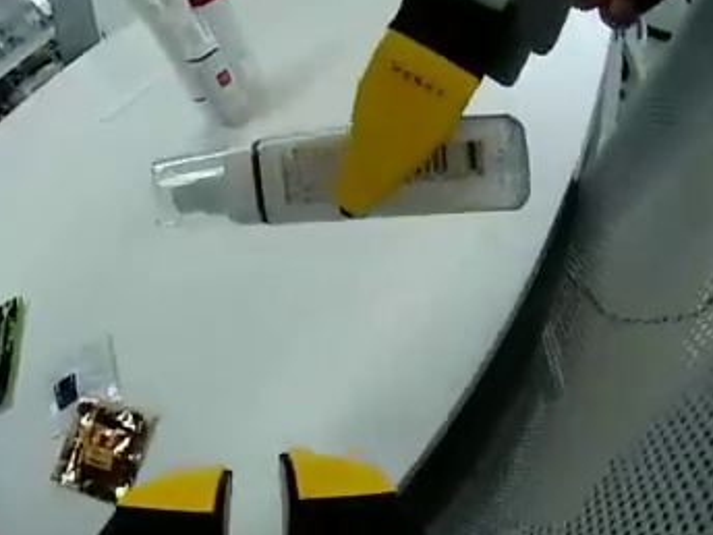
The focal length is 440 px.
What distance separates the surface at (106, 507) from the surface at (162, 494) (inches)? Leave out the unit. 7.0
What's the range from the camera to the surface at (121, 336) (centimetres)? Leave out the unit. 27.5
